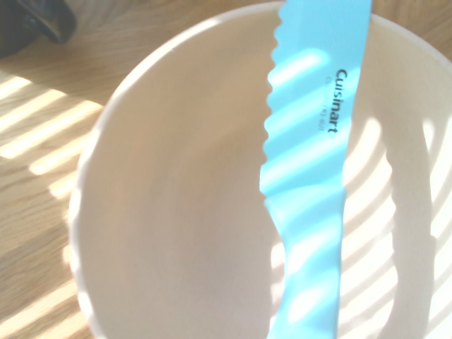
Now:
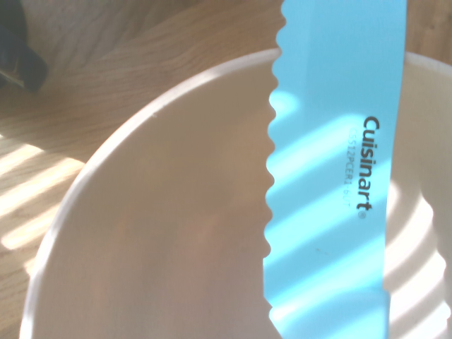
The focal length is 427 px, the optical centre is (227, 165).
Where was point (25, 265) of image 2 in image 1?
[49, 187]
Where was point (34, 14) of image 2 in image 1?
out of view
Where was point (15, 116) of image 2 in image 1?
[42, 65]
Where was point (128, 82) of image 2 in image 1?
[138, 40]
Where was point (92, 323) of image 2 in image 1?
[116, 214]
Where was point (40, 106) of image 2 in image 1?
[63, 58]
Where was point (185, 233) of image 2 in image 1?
[185, 160]
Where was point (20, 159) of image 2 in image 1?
[46, 100]
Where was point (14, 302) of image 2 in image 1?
[40, 218]
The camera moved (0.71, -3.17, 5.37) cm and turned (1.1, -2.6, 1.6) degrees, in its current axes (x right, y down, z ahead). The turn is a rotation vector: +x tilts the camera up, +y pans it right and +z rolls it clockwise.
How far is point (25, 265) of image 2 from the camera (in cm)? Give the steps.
In image 1: (49, 187)
Lens distortion: small
Corrected for the turn = (49, 187) rotated by (-1.1, 2.6, -1.6) degrees = (72, 199)
Shift in y = 199 - 265 = -66 px
Pixels from centre = 199 - 165 = 34 px
Depth = (focal length * move down - pixels from centre * move ahead) / shift = (427 * (-3.17) - 34 * 5.37) / (-66) = (-1353.59 - 182.58) / (-66) = -1536.17 / (-66) = 23.3 cm
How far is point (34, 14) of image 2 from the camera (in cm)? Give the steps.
In image 1: out of view, so can't triangulate
Depth ≈ 25.9 cm
